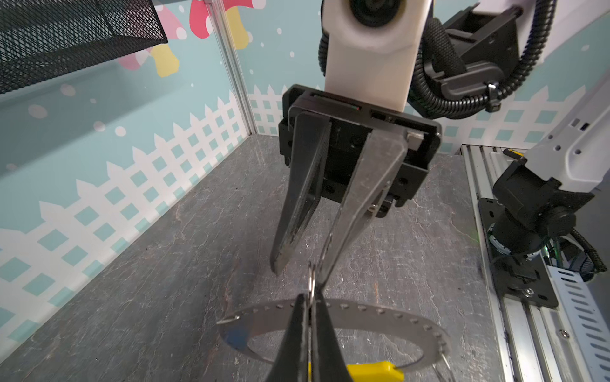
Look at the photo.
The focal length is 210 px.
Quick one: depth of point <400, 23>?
Roughly 8.3 centimetres from the viewpoint.
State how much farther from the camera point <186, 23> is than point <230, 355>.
My estimate is 26.5 centimetres.
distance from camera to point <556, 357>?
I'd say 26.9 centimetres.
